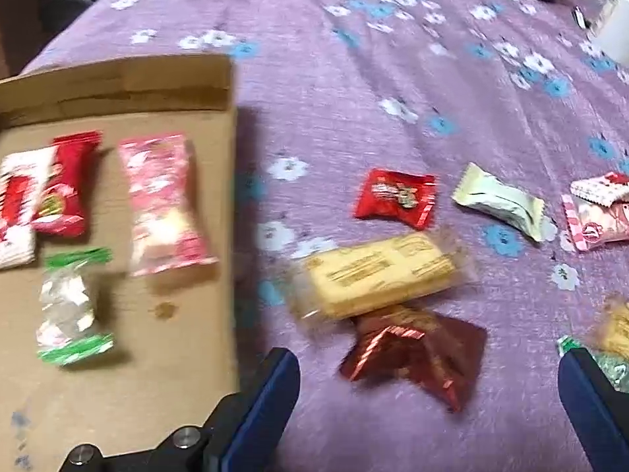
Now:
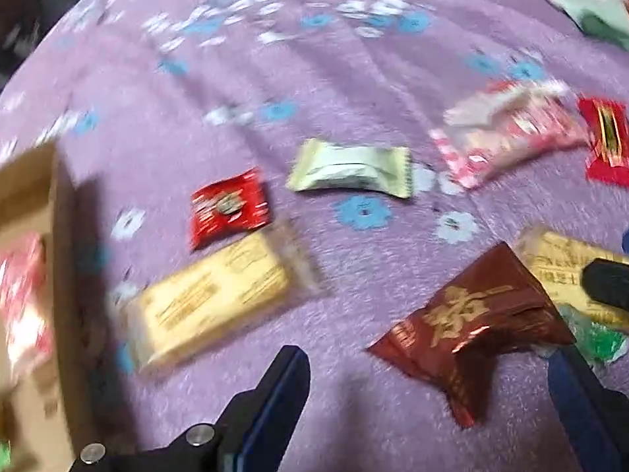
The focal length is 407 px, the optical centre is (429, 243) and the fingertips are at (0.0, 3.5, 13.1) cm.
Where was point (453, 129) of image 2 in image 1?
[580, 199]
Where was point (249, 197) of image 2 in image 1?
[423, 198]
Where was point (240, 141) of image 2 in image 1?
[410, 139]
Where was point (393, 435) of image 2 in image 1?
[494, 418]
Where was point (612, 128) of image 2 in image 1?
out of view
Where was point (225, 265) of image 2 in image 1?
[397, 247]
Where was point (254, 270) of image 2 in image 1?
[420, 259]
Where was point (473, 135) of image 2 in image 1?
[593, 210]
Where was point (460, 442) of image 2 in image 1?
[537, 435]
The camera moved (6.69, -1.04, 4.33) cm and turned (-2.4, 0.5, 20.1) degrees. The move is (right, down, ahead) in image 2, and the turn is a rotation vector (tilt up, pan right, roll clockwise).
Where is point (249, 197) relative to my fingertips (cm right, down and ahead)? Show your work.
Match in image 1: (423, 198)
Lens distortion: too large to triangulate
Estimated depth ≈ 17.4 cm
Right of the camera ≈ -8.3 cm
Down from the camera ≈ -2.1 cm
From the fingertips = (right, down, depth) − fingertips = (-8.3, -2.1, 17.4) − (0.0, 3.5, 13.1) = (-8.3, -5.6, 4.3) cm
Would closing now pinch that exact spot? no
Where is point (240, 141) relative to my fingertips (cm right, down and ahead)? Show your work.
Match in image 1: (410, 139)
Lens distortion: too large to triangulate
Estimated depth ≈ 20.6 cm
Right of the camera ≈ -10.6 cm
Down from the camera ≈ -5.7 cm
From the fingertips = (right, down, depth) − fingertips = (-10.6, -5.7, 20.6) − (0.0, 3.5, 13.1) = (-10.6, -9.2, 7.5) cm
Would closing now pinch that exact spot? no
